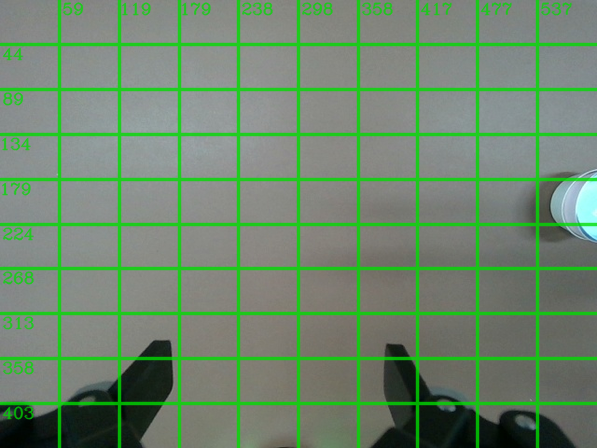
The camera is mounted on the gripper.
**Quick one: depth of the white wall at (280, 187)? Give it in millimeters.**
611 millimetres.

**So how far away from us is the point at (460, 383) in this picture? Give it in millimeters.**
676 millimetres.

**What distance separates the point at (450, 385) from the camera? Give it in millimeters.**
676 millimetres.

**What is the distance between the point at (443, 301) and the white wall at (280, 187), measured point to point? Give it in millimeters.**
356 millimetres.

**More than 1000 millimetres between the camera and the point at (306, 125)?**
No.

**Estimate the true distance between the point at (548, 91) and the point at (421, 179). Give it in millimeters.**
253 millimetres.

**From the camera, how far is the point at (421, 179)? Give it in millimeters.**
615 millimetres.

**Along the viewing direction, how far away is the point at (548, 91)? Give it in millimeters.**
596 millimetres.

